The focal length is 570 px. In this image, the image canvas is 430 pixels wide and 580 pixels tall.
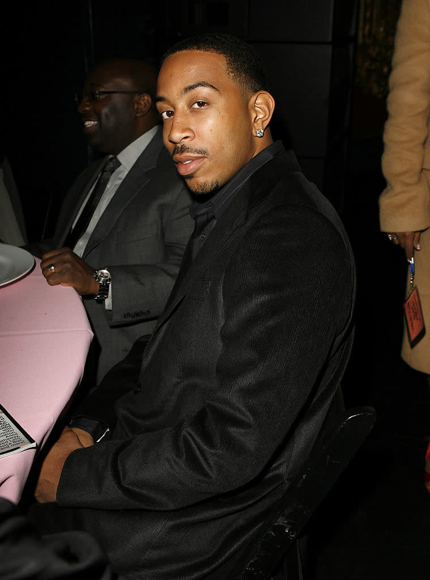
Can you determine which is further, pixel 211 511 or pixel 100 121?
pixel 100 121

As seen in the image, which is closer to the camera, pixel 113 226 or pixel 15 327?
pixel 15 327

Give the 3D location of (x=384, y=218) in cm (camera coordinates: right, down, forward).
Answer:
(58, -24, 194)

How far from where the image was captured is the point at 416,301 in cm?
191

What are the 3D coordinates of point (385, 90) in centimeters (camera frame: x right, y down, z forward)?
(319, -374, 1062)

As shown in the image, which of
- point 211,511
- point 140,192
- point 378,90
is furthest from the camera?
point 378,90

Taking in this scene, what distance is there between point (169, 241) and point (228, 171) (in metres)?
0.75

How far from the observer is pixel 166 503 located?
38.5 inches

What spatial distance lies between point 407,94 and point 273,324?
130cm

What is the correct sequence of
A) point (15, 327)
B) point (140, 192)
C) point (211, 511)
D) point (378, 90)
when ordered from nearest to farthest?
point (211, 511)
point (15, 327)
point (140, 192)
point (378, 90)

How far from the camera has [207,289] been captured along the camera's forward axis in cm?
107

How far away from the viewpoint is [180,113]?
47.3 inches

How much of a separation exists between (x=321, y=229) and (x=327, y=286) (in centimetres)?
10

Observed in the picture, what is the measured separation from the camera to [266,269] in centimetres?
90

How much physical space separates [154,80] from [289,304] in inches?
66.3

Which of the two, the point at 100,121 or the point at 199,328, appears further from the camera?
the point at 100,121

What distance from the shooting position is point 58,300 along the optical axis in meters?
1.53

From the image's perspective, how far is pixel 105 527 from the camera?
3.53 feet

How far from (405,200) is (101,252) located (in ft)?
3.47

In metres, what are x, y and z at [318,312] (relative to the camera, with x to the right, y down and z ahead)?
(0.16, 0.04, 0.88)

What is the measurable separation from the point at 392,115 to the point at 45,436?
4.96 ft

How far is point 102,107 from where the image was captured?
221 centimetres

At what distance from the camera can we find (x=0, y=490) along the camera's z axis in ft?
2.96
